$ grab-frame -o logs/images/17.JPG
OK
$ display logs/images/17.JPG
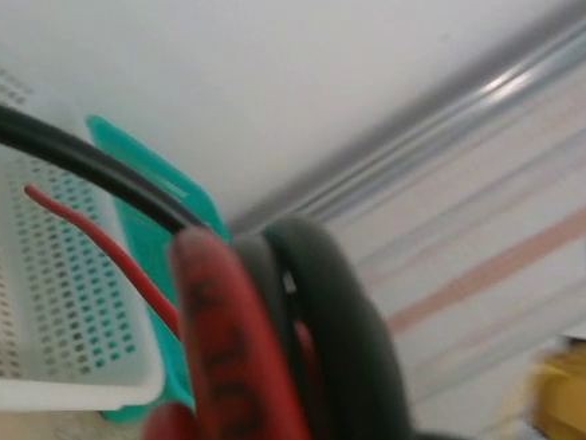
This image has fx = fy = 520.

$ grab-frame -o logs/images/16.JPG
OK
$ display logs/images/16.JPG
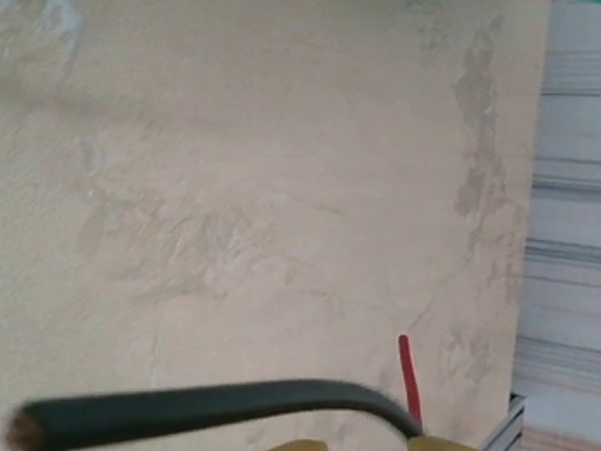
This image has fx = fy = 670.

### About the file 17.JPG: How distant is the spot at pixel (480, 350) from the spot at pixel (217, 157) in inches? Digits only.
19

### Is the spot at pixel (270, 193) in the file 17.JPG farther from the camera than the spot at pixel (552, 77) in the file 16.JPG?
Yes.

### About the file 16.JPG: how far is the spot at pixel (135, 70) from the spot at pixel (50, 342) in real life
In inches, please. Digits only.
4

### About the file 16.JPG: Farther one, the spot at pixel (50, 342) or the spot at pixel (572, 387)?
spot at pixel (572, 387)

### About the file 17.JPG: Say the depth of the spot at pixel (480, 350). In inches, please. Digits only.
31

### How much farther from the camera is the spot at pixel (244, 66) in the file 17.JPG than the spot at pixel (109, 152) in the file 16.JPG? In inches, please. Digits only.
19

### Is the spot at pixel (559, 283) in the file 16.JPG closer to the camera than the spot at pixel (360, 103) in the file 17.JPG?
Yes.

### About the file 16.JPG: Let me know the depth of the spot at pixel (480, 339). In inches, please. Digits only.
24

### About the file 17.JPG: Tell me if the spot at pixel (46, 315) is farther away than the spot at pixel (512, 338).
No.

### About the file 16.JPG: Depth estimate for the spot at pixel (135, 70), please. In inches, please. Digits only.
9

